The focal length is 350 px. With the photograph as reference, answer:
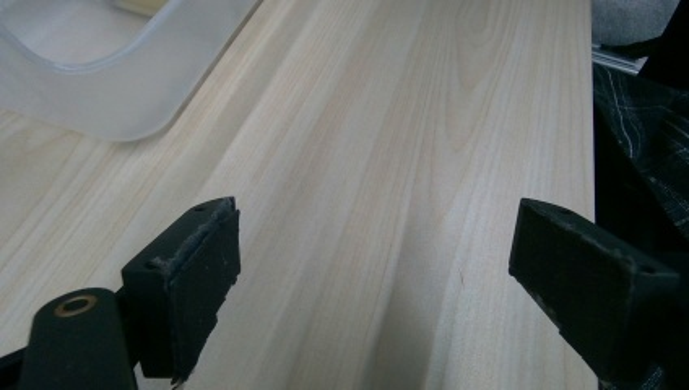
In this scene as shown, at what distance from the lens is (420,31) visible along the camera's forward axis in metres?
0.211

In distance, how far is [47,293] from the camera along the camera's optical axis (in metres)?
0.129

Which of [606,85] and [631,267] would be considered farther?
[606,85]

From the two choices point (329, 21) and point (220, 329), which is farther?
point (329, 21)

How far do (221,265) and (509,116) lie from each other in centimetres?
16.4

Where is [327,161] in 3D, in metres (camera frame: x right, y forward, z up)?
(-0.008, 0.163, 0.016)

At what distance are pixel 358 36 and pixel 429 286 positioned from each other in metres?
0.146

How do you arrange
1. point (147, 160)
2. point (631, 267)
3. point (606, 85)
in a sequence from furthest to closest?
point (606, 85) → point (147, 160) → point (631, 267)

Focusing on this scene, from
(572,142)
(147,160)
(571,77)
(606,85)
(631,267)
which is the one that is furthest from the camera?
(606,85)

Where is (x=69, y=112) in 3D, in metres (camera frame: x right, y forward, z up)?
(-0.106, 0.134, 0.032)

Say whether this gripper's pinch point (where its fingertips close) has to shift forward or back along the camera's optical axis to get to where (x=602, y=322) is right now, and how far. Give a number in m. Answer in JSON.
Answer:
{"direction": "back", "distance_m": 0.046}

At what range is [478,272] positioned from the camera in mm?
143

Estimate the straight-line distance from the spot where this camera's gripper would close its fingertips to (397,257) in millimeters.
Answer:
37

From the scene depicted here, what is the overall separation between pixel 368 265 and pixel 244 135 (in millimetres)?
84

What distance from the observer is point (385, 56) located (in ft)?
0.651

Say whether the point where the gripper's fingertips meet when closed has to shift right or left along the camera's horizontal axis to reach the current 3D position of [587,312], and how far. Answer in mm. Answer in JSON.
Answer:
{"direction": "right", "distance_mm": 40}

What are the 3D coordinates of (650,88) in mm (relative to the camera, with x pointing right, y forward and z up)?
(228, 261, 80)

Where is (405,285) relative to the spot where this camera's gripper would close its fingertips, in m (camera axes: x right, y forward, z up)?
(0.014, 0.026, -0.028)

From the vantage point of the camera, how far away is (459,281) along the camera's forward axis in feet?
0.463

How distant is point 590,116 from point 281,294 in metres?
0.183

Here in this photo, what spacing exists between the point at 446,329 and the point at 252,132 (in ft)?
0.394

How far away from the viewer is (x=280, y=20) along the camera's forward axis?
0.678ft

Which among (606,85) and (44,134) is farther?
(606,85)

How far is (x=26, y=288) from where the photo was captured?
5.08 inches

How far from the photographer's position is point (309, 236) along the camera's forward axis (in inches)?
5.74

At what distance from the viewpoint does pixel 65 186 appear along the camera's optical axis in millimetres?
149

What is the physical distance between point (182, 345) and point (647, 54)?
1.574m
